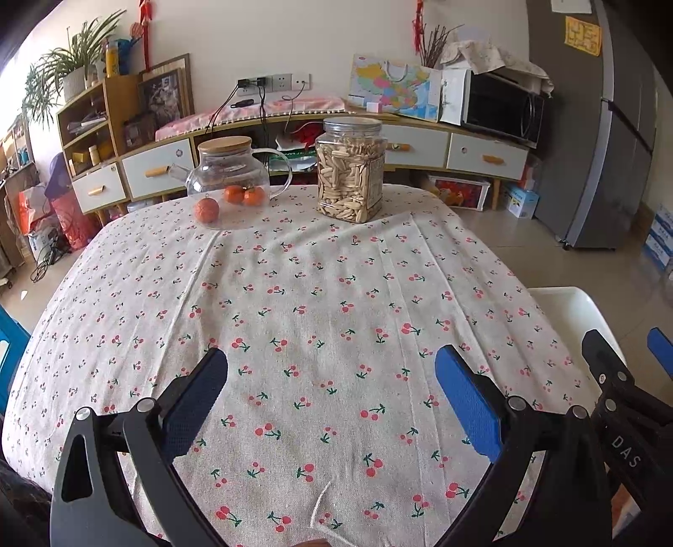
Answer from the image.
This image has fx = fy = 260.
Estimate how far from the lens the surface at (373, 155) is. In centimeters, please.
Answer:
32.9 cm.
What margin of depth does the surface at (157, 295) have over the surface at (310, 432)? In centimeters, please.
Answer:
10.0 cm.
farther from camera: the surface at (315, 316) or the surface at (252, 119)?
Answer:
The surface at (252, 119).
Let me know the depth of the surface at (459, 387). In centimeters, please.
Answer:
8.6 cm.
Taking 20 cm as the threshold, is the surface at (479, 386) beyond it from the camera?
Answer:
No.
